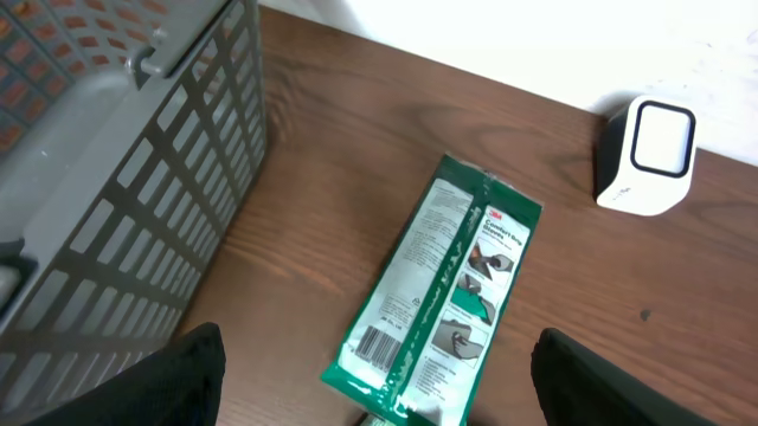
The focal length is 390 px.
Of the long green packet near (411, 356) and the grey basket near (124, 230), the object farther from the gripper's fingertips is the long green packet.
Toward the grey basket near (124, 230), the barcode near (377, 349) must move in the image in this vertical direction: up.
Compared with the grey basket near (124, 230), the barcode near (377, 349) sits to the right in the photo.
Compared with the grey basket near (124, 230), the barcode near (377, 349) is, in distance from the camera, farther.
